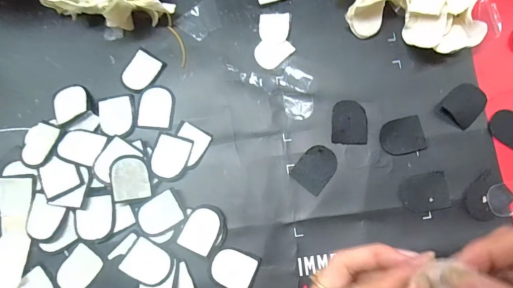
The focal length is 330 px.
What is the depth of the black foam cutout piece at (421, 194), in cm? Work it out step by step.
Endpoints: (399, 198), (447, 187)
Physical span: about 3.7 cm
Span in the image = sqrt((447 - 399)^2 + (198 - 187)^2) = 49 px
Depth = focal length * physical span / span in the image = 330 * 3.7 / 49 = 24.9 cm
